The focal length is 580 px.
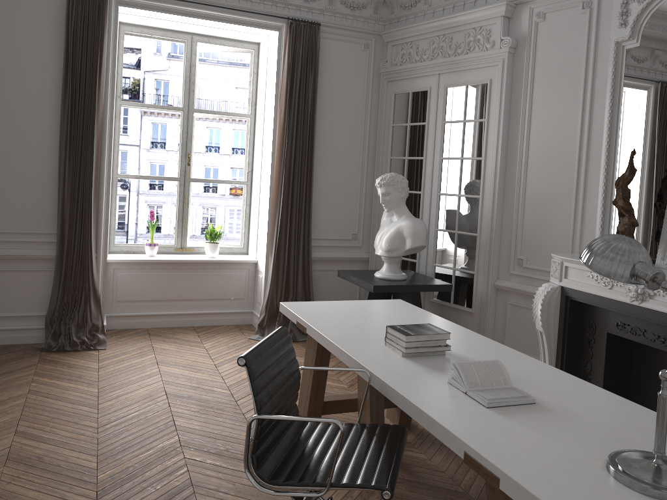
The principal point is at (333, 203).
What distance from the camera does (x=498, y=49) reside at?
484 cm

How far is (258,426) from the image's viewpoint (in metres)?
2.02

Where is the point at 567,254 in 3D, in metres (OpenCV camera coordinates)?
(1.66, 0.37, 4.09)

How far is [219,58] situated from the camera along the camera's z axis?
29.4ft

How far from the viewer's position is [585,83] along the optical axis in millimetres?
4330

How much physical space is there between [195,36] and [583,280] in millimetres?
4430

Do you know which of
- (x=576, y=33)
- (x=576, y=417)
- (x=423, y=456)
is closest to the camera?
(x=576, y=417)

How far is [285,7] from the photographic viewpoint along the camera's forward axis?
568 centimetres

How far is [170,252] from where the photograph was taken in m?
6.07

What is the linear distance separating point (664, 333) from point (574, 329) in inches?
25.4

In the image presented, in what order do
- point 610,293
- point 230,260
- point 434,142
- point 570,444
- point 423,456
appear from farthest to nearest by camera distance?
1. point 230,260
2. point 434,142
3. point 610,293
4. point 423,456
5. point 570,444

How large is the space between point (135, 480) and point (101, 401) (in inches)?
43.3

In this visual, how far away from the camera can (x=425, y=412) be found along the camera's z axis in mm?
2082

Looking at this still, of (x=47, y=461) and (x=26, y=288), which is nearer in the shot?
(x=47, y=461)

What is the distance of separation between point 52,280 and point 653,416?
4.67m

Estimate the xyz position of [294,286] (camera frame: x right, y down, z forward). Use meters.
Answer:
(-0.38, 0.82, 5.68)

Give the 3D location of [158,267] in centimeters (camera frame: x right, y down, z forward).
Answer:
(-174, 64, 572)

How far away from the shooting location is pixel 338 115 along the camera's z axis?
597 cm

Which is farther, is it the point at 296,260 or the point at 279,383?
the point at 296,260

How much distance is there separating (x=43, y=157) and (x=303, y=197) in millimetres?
2354

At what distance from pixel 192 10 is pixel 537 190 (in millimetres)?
3466

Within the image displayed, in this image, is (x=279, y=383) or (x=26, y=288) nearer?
(x=279, y=383)

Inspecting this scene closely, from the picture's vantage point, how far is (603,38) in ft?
13.9
